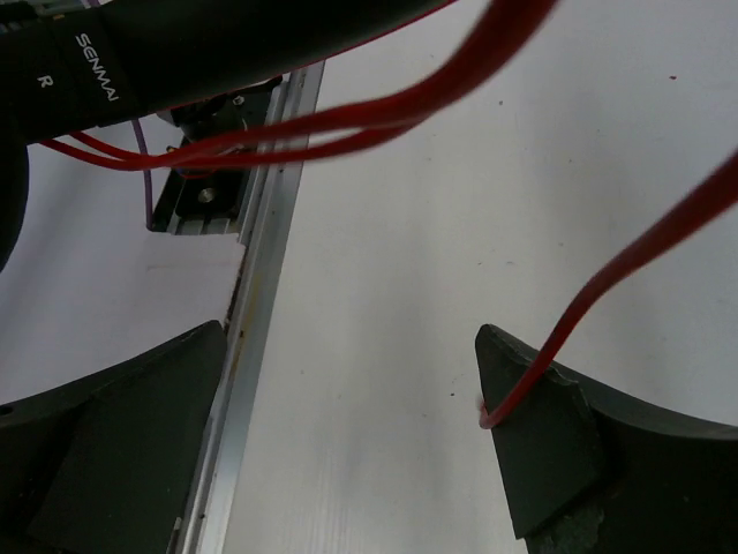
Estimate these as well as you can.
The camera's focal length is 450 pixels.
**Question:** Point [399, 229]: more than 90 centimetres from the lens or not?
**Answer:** no

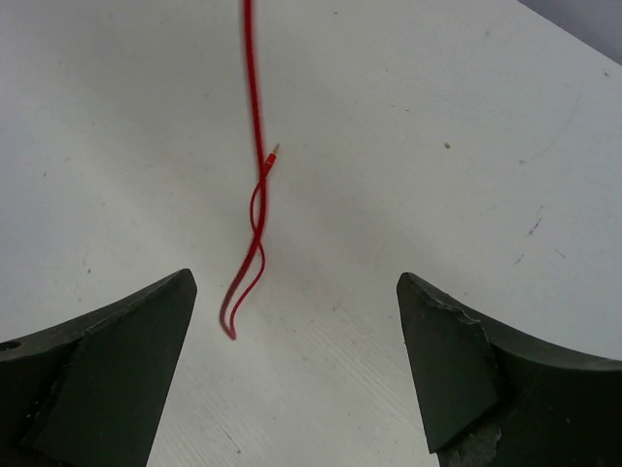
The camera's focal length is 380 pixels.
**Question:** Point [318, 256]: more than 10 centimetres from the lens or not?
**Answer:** yes

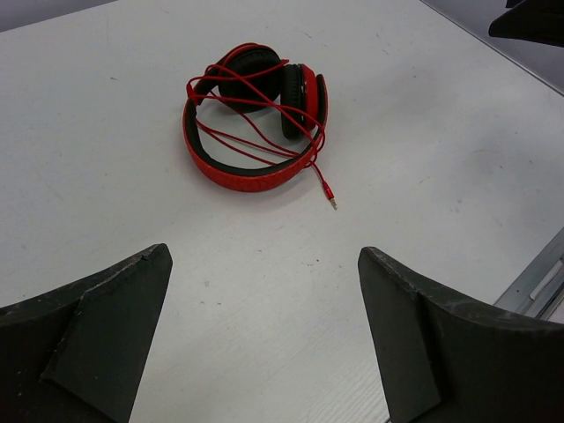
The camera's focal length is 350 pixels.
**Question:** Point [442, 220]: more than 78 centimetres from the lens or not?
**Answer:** no

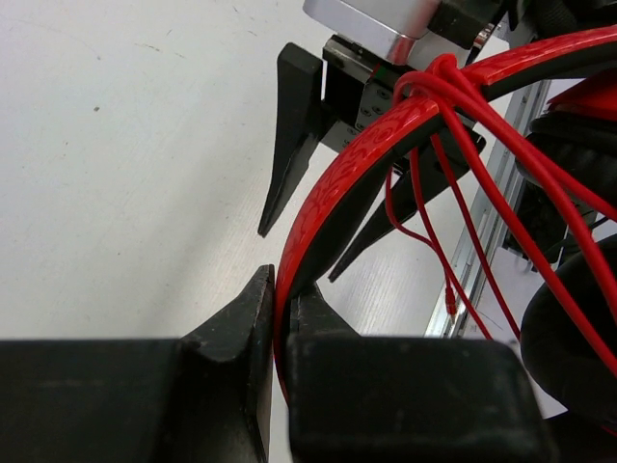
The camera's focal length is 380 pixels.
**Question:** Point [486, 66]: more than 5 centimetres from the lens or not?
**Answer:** yes

